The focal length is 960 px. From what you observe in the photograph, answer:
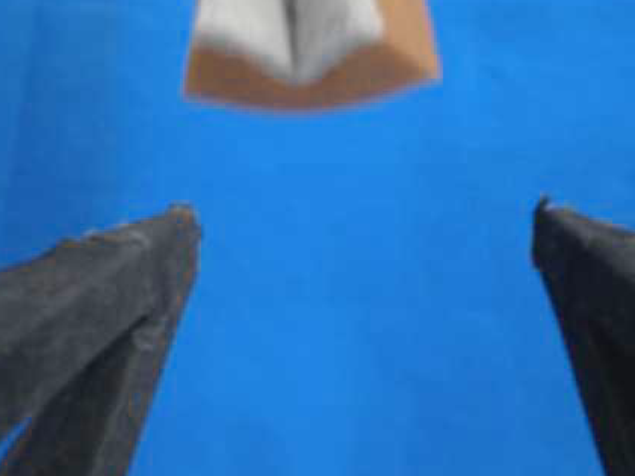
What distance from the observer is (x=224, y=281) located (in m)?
0.355

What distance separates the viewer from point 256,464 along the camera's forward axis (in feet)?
1.092

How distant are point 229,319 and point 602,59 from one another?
0.566ft

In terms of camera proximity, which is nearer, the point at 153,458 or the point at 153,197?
the point at 153,458

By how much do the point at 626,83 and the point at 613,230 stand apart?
0.235 metres

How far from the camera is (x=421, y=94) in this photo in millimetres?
369

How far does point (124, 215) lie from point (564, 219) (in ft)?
0.813

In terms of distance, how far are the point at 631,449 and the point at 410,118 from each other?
25.1 cm

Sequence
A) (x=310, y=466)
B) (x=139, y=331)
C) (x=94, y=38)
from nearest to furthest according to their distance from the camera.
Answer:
1. (x=139, y=331)
2. (x=310, y=466)
3. (x=94, y=38)

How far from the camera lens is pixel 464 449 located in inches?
12.77

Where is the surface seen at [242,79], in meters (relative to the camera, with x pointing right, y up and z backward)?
(-0.013, 0.028, -0.172)

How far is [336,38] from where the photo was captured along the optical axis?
16.0 centimetres

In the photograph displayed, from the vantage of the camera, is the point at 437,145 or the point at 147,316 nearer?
the point at 147,316

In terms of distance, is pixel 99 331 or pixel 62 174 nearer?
pixel 99 331

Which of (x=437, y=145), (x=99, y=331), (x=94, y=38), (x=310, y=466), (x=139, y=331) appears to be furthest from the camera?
(x=94, y=38)

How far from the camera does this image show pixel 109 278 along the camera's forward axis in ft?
0.418

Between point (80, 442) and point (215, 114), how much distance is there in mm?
257

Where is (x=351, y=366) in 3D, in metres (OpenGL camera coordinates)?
(0.012, -0.045, -0.339)

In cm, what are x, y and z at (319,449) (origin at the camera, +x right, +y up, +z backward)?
(0.1, -7.2, -33.1)

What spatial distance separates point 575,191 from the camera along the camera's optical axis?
348mm

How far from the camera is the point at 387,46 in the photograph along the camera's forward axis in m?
0.161

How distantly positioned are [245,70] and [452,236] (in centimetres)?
19.3

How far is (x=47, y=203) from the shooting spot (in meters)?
0.375
